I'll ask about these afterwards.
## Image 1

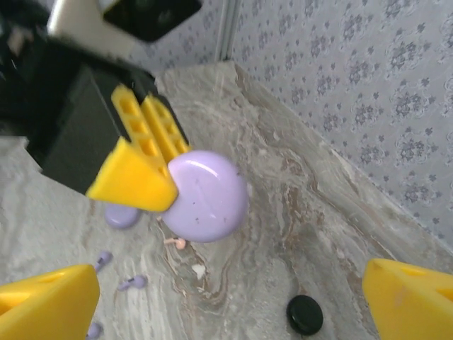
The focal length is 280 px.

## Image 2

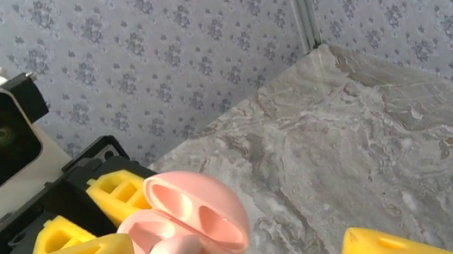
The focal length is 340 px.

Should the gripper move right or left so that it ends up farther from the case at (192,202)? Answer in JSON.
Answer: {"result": "right"}
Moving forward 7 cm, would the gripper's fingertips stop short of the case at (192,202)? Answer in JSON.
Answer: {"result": false}
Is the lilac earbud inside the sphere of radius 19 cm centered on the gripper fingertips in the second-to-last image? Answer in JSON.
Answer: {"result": false}
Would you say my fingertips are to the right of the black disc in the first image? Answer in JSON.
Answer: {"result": false}
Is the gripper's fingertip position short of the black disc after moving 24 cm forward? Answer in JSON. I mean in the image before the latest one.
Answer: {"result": false}
